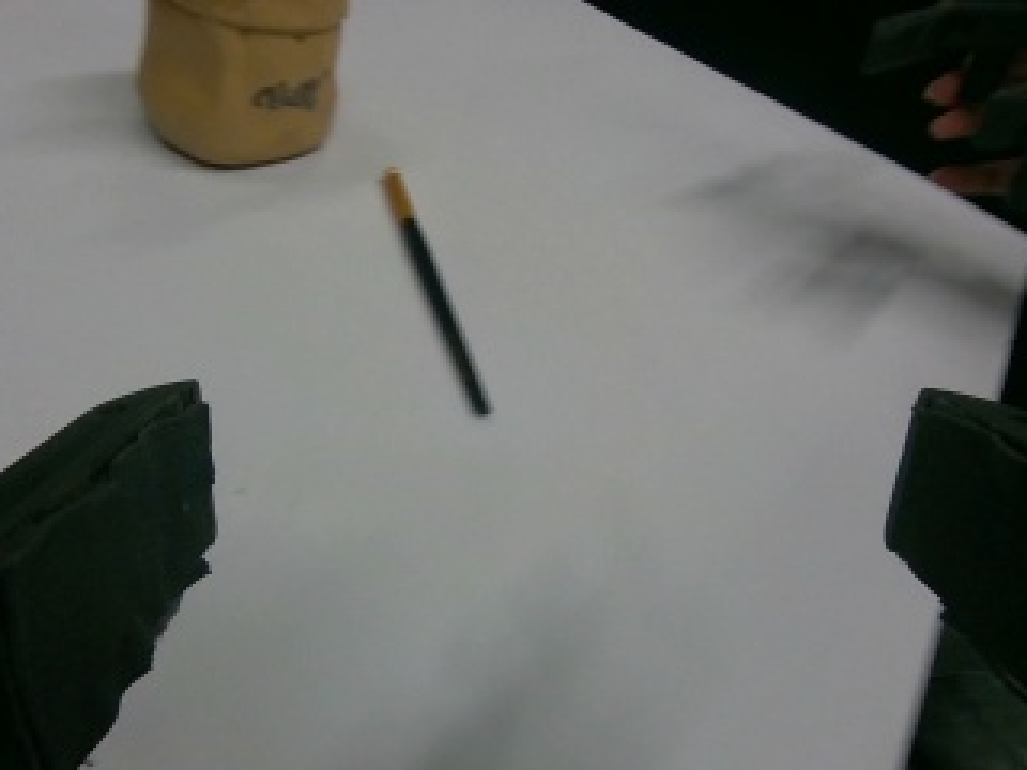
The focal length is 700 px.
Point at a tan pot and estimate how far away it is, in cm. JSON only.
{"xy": [242, 56], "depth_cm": 26.7}
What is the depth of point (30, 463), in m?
0.07
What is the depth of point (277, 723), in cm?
14.7
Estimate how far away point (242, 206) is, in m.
0.28
